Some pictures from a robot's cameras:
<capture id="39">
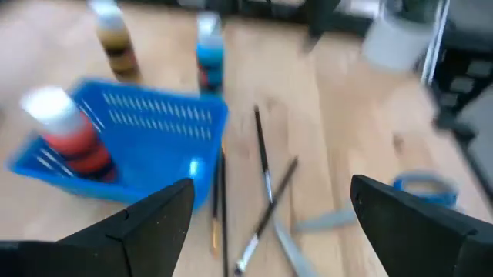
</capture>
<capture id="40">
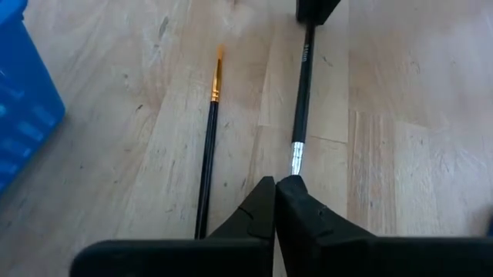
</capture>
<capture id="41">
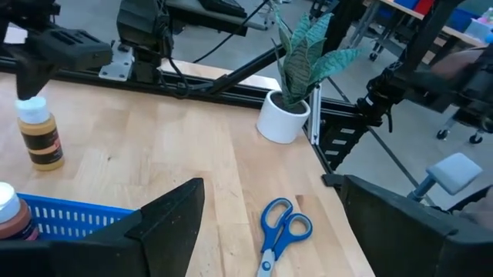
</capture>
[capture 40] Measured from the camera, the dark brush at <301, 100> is 14 cm away.
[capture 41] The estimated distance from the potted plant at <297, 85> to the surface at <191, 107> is 22 cm.
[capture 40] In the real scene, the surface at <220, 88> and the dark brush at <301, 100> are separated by 5 cm, point to point.
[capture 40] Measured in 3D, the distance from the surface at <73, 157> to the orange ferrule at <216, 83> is 8 cm.
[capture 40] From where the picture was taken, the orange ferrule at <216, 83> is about 14 cm away.
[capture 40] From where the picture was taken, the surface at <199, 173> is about 13 cm away.
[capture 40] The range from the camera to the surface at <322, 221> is 7 cm.
